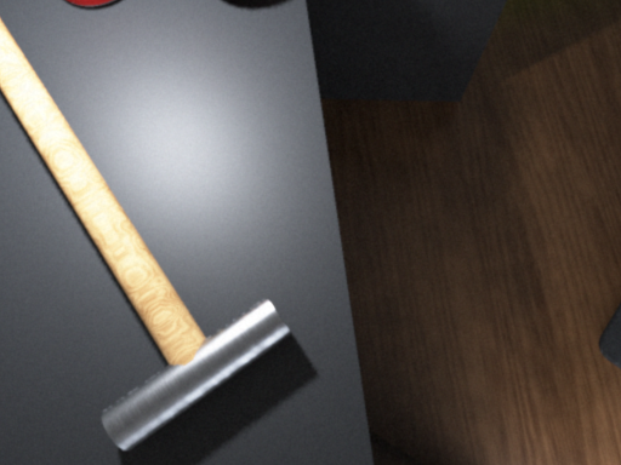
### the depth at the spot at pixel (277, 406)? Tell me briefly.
I'd estimate 28.1 centimeters.

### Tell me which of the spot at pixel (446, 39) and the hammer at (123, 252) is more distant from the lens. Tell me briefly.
The more distant is the spot at pixel (446, 39).

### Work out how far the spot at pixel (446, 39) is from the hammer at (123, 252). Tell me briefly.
roughly 56.0 centimeters

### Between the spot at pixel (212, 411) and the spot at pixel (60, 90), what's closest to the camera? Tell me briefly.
Looks like the spot at pixel (212, 411).

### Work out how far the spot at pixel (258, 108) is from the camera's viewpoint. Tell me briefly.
Its depth is about 34.0 centimeters.

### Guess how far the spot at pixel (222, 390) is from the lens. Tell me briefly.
Somewhere near 28.5 centimeters.

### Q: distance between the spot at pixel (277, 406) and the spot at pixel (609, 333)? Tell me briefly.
It comes to 60.7 centimeters.

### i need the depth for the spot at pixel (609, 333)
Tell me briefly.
I'd estimate 68.6 centimeters.

